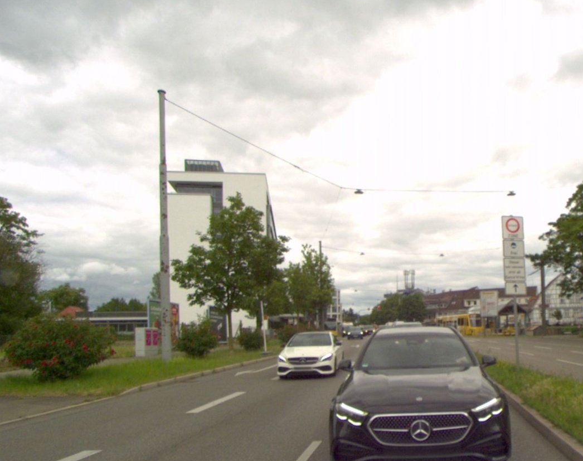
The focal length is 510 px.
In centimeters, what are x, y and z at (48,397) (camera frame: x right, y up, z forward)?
(-573, -417, 1370)

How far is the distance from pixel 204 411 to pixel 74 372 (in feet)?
19.7

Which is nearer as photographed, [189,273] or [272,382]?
[272,382]

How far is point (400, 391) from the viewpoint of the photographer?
5.20m

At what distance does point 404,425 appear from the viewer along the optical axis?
187 inches

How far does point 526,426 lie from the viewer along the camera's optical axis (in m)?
6.56

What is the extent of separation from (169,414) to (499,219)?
8710 mm

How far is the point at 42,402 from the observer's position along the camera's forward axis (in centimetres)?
1326

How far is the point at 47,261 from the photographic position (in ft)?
181

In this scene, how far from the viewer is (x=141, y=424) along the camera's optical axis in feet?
32.3

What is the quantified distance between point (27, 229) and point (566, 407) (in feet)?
200

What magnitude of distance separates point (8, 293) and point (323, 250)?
1159 inches

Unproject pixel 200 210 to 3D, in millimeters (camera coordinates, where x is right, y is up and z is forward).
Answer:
(-11655, 2398, 79414)

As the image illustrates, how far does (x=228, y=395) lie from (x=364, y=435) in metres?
9.28

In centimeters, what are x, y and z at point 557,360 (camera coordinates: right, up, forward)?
(1051, -494, 1784)

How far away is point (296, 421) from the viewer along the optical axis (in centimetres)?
882

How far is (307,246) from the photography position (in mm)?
56510

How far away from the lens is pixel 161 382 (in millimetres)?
15693

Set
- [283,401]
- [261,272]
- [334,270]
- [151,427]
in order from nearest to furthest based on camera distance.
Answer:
[151,427], [283,401], [261,272], [334,270]

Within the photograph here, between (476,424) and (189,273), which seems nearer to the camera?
(476,424)

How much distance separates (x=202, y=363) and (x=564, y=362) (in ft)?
46.9

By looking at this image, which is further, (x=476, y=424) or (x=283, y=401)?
(x=283, y=401)

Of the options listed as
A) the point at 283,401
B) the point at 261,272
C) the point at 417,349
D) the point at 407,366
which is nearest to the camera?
the point at 417,349
